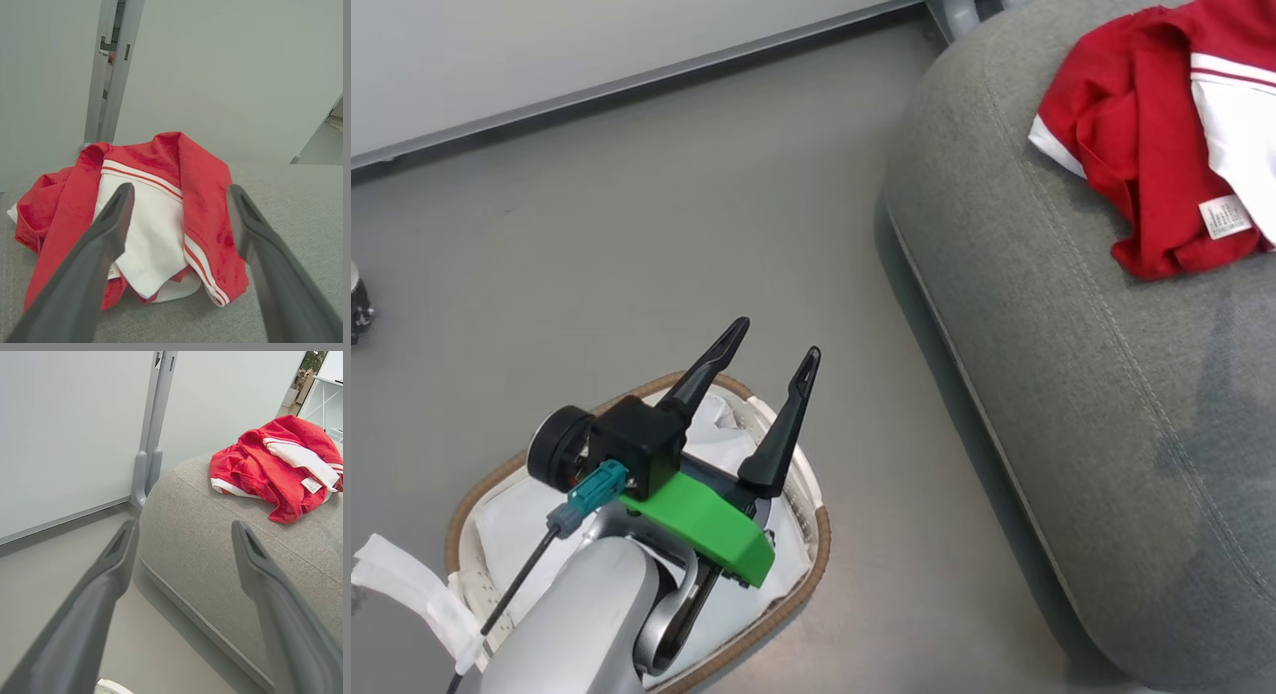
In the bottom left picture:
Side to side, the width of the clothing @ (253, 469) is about 7 inches.
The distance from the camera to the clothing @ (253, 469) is 15 inches.
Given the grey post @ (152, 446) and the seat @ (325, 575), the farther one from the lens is the grey post.
